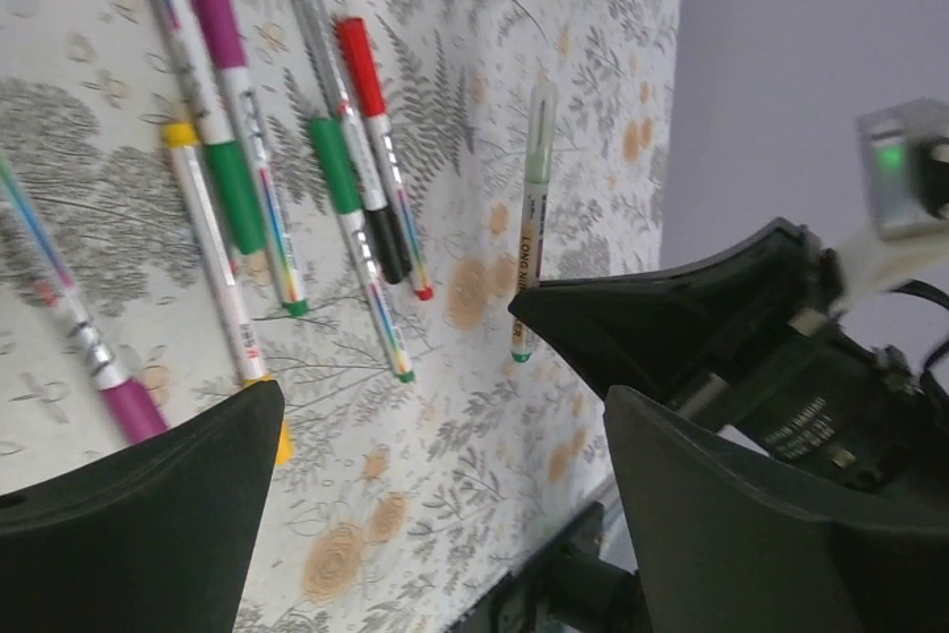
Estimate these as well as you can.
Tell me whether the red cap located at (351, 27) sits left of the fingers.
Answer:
yes
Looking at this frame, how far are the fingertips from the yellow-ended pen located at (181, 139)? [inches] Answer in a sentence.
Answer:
The yellow-ended pen located at (181, 139) lies roughly 5.1 inches from the fingertips.
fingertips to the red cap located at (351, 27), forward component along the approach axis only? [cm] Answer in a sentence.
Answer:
Along the tool axis, the red cap located at (351, 27) sits beyond the tool tip by 17.3 centimetres.
